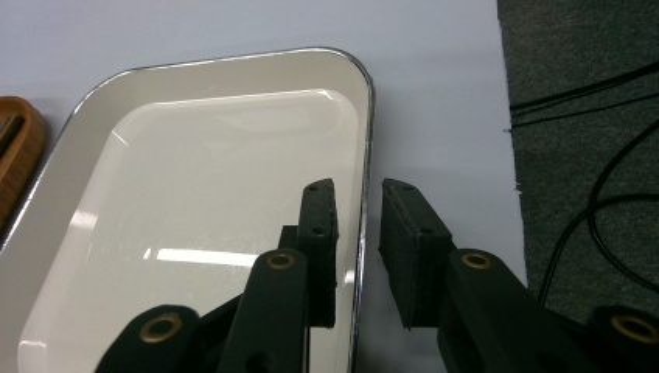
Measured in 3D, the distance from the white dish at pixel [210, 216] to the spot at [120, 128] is eight centimetres.
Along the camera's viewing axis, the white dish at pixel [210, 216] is fourteen centimetres out.
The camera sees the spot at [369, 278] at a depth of eleven centimetres.
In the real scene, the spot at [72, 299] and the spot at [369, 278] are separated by thirteen centimetres, point to point.
